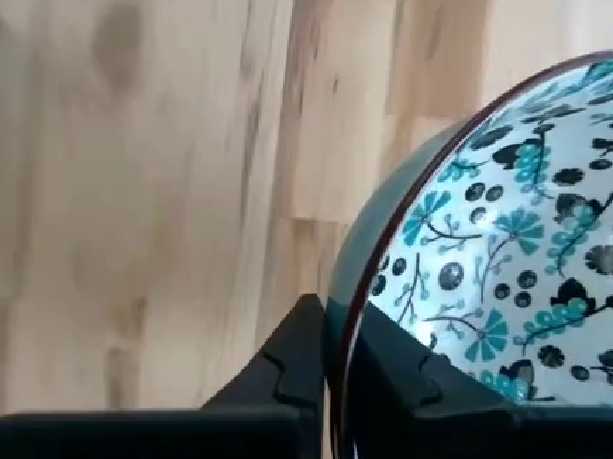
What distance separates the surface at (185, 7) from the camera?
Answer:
18.1 cm
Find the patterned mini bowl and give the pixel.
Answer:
(551, 248)
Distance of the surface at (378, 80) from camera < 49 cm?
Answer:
Yep
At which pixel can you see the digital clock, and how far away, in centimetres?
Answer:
This photo doesn't show any digital clock.
